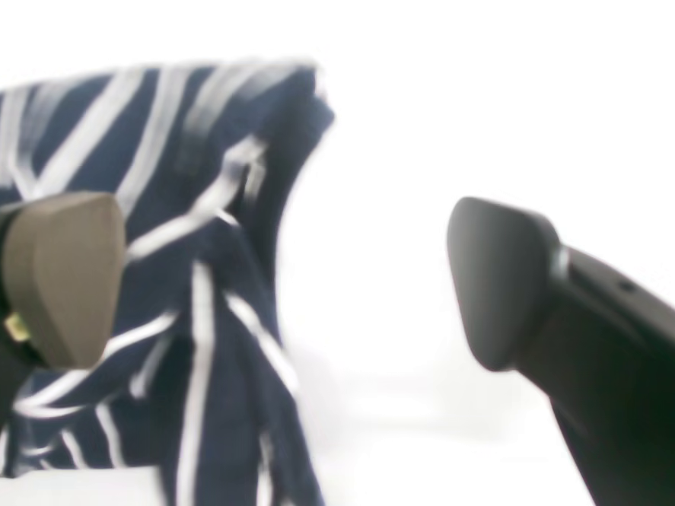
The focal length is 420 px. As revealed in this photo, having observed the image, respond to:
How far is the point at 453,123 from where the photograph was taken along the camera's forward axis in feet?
0.523

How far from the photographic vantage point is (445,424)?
17.5cm

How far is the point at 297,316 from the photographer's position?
16.3 cm

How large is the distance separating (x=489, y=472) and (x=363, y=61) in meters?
0.168

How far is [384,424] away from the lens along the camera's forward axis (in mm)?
180

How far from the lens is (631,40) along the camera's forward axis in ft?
0.478

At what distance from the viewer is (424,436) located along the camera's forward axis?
17.7 cm

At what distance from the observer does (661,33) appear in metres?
0.144

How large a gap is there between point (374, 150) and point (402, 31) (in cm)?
4.4

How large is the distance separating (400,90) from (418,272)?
0.228ft

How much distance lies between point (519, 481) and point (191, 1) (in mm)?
237

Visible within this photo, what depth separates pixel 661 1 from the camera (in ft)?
0.468

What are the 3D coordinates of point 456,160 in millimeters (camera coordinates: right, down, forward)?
(43, -34, 161)

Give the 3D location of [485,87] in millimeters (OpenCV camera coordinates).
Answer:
(52, -59, 156)

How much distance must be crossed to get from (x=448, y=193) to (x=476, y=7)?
66 mm

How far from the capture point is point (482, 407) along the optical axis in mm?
171

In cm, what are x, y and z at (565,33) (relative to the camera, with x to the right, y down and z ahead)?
(7.5, -7.4, 14.9)

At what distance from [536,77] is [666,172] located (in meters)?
0.051
